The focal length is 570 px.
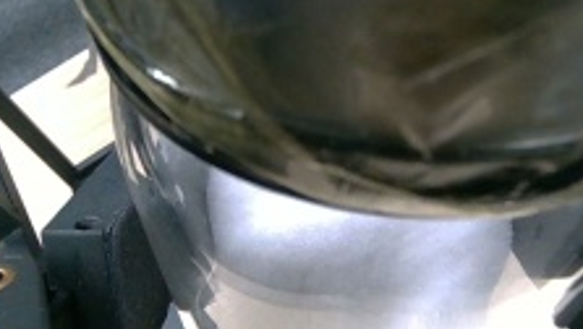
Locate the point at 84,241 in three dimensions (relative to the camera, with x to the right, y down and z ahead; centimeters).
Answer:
(-2.6, 1.0, 7.3)

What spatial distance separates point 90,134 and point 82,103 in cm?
3.3

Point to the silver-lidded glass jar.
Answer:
(380,90)

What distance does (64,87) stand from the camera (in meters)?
0.453

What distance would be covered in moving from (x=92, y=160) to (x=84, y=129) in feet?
0.201

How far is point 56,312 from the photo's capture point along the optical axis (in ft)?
0.234

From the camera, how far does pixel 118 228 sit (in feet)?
0.247

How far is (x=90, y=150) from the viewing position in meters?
0.417

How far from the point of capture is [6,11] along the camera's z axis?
5.048ft

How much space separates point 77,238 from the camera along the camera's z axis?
0.073 metres

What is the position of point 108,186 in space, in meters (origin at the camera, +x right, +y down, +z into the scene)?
(-0.027, 0.003, 0.084)

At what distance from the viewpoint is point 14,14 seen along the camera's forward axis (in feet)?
5.008

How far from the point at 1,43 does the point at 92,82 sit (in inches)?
47.16

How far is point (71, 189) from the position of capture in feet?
1.255
